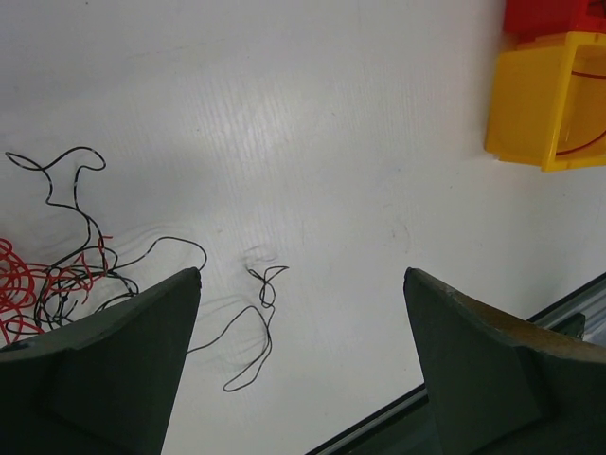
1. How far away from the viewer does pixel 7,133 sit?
approximately 23.1 centimeters
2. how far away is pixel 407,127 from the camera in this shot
approximately 35.8 centimeters
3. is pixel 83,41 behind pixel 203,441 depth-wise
no
